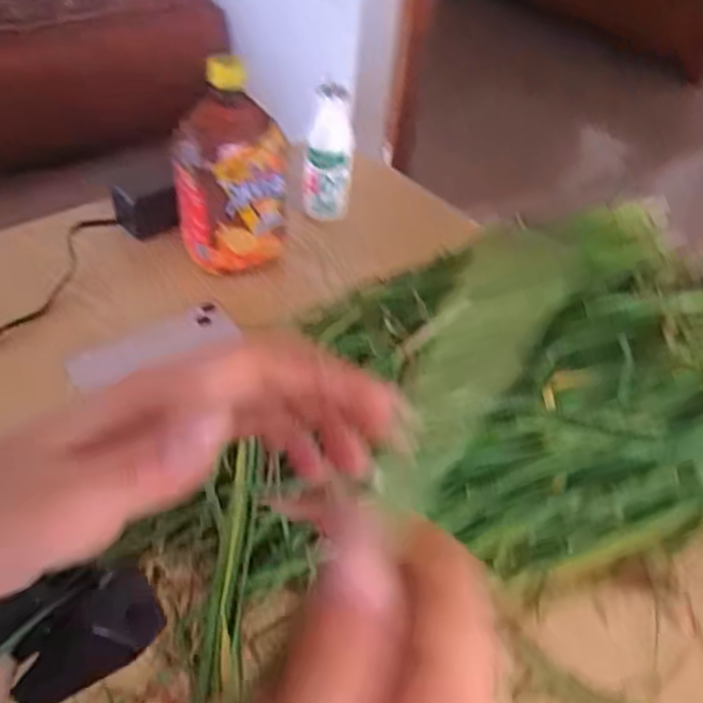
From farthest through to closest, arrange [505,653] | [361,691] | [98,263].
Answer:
1. [98,263]
2. [505,653]
3. [361,691]

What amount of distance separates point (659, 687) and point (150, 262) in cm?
61.2

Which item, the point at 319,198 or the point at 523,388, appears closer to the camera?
the point at 523,388

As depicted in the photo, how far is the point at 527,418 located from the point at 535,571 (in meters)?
0.103

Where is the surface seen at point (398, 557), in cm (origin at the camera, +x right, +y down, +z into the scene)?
(1.1, 4.8, 15.6)

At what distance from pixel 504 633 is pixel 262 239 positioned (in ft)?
1.343

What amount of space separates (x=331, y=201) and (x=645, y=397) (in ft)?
1.389

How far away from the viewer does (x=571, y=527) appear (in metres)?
0.445

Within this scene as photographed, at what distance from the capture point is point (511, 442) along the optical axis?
1.468ft

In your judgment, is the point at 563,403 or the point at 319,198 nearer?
the point at 563,403

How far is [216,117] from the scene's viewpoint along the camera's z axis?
0.650m

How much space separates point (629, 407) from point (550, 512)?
0.318 feet

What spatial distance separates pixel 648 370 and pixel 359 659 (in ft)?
1.320

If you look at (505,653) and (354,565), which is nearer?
(354,565)

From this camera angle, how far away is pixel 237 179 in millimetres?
616

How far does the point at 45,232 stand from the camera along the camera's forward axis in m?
0.710

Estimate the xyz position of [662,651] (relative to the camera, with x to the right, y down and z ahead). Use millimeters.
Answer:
(201, 194, 430)

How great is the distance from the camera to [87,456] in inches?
7.24

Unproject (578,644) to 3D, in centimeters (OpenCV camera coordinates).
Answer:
(14.9, 19.2, 43.6)

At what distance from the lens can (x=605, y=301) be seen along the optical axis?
0.546 m

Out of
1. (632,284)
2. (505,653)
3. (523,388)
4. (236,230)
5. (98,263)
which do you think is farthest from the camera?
(98,263)

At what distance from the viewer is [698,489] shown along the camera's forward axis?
459 mm

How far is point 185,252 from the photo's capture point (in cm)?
73.8
